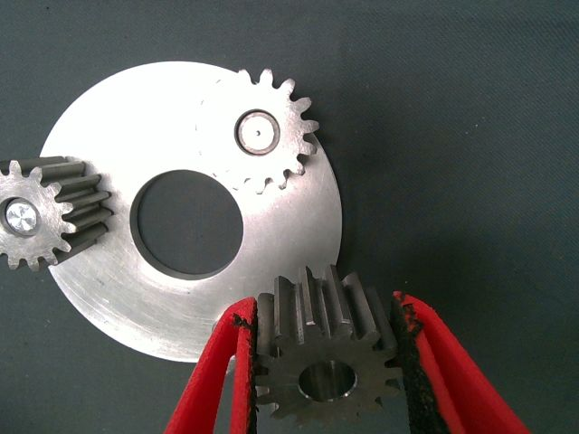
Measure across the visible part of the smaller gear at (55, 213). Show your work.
Real size ≈ 4.3 cm
Edges: (55, 157), (55, 264)
Apparent size = 264 − 157 = 107 px
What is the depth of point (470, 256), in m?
0.162
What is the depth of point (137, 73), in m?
0.138
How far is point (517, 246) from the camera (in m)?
0.161
